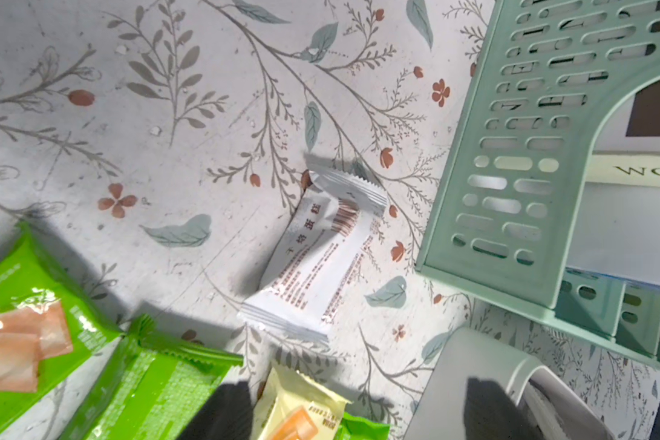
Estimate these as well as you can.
**Question:** What's the approach distance from the fingertips to the whitish packet seen at 294,302?
1) 17.0 centimeters
2) 34.6 centimeters
3) 8.3 centimeters
4) 4.1 centimeters
**Answer:** 3) 8.3 centimeters

**Question:** Compute the lateral displacement of the whitish packet seen at 294,302 from the center of the fingertips.
1) right by 2.7 centimeters
2) left by 2.7 centimeters
**Answer:** 2) left by 2.7 centimeters

